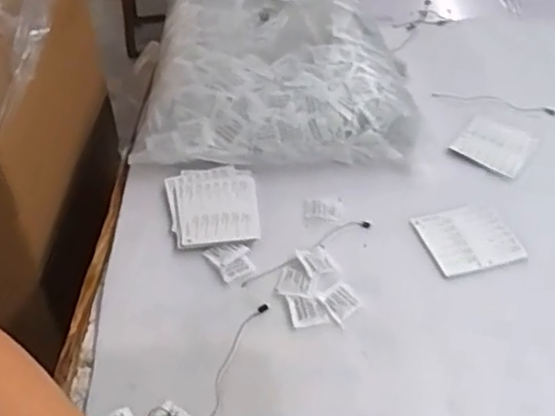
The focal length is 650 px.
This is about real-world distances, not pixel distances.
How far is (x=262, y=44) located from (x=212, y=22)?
0.09m

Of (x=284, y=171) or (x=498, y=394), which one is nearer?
(x=498, y=394)

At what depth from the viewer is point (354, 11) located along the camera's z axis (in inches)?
37.60

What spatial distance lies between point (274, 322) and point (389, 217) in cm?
20.1

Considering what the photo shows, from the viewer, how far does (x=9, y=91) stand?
28.99 inches

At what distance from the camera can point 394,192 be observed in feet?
2.65

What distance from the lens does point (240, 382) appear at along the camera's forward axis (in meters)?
0.63

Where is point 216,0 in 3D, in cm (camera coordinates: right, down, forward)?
(-9.3, -31.8, 96.4)

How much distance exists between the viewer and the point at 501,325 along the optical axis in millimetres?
697

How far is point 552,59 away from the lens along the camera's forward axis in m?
1.09

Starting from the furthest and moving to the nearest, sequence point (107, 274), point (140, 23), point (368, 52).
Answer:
point (140, 23)
point (368, 52)
point (107, 274)

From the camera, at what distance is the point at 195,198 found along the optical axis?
79.0cm

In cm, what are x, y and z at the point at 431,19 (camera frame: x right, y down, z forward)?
(27.9, -34.3, 116.1)

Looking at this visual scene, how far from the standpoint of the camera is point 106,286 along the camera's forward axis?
0.70 meters

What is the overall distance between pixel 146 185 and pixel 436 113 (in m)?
0.43

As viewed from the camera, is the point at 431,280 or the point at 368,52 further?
the point at 368,52

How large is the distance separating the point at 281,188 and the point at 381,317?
8.21 inches

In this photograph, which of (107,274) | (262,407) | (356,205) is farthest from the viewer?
(356,205)

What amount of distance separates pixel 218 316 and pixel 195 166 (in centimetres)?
21.7

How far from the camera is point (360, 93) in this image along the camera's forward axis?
826mm

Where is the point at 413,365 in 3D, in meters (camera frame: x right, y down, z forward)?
(0.133, 0.153, 0.658)

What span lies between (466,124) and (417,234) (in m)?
0.25
